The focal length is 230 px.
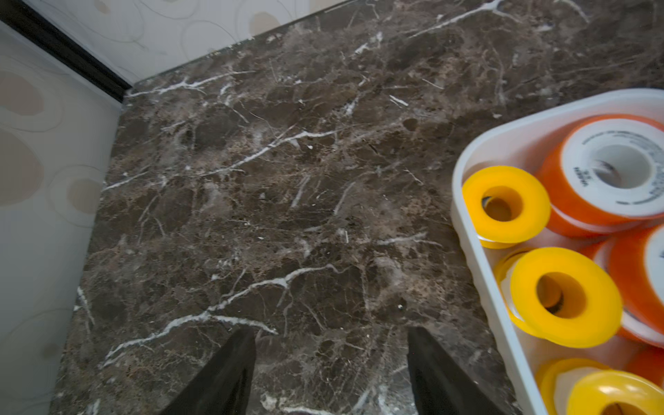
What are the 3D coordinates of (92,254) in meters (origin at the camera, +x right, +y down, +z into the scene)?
(-0.346, 0.066, 0.340)

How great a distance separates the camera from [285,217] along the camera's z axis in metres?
0.28

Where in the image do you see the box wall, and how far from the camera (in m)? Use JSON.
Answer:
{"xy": [482, 266], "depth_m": 0.153}

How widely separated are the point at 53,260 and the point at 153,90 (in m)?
0.30

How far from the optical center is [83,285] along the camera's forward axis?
32.7 cm

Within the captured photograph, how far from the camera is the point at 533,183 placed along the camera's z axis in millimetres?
174

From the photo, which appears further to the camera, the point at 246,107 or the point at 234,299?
the point at 246,107

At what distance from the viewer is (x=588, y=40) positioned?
243 mm

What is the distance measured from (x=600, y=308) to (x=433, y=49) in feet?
0.94

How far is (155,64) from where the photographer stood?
449mm

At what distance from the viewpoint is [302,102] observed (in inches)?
12.60

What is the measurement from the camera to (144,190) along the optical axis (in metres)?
0.35

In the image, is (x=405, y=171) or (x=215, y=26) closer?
(x=405, y=171)

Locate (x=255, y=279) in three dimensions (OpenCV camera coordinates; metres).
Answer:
(-0.083, 0.077, 0.261)

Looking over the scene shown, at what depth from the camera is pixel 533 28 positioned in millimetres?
263

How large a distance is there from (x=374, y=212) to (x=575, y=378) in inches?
6.98

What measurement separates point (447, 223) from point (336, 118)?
0.576 feet

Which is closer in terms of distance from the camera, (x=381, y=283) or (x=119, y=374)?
(x=381, y=283)
